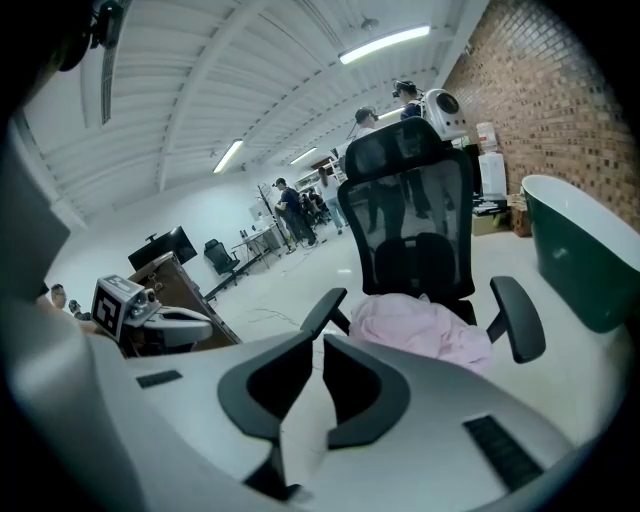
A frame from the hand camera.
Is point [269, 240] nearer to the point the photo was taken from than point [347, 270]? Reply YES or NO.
NO.
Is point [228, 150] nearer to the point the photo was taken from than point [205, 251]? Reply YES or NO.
YES.
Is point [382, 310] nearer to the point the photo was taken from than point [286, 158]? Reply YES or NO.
YES.
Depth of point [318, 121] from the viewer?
Roughly 10.5 feet.
